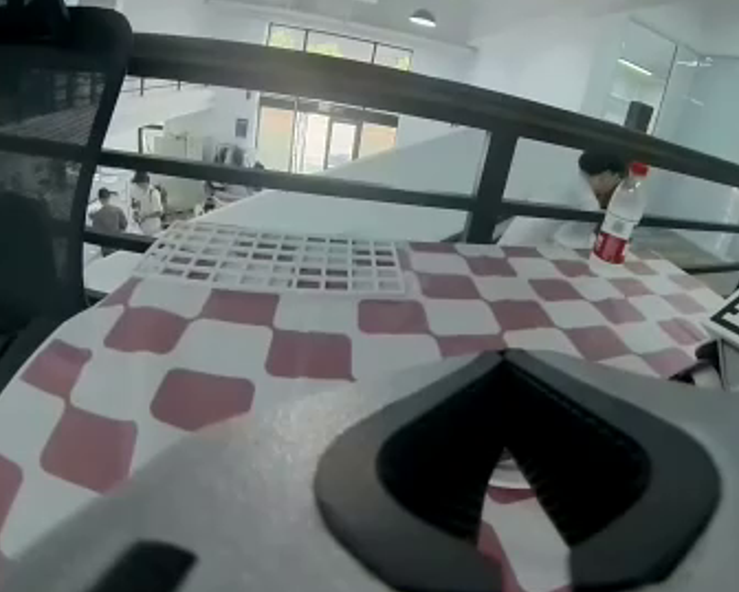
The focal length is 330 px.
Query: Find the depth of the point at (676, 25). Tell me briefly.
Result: The point at (676, 25) sits about 1.8 meters away.
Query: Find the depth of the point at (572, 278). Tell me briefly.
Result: The point at (572, 278) sits about 0.5 meters away.
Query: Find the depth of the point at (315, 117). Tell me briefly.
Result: The point at (315, 117) sits about 5.0 meters away.
